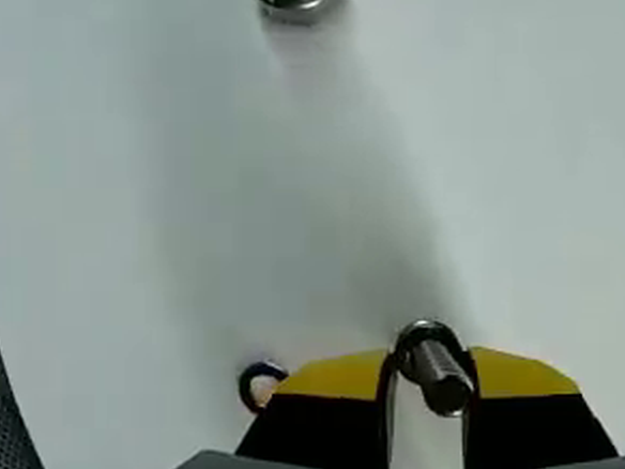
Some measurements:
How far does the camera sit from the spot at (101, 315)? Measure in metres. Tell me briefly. Maybe 0.160 meters.
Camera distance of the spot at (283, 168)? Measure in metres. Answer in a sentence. The depth is 0.154 meters.
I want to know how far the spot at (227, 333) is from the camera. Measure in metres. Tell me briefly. Approximately 0.152 meters.
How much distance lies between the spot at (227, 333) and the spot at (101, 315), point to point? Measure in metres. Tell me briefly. ~0.053 meters
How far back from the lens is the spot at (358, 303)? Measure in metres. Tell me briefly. 0.146 meters or so.
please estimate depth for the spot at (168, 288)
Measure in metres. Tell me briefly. Depth: 0.157 meters.
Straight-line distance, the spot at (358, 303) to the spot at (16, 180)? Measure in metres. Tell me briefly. Approximately 0.159 meters.
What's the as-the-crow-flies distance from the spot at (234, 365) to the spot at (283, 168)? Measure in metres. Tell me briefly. Around 0.070 meters.
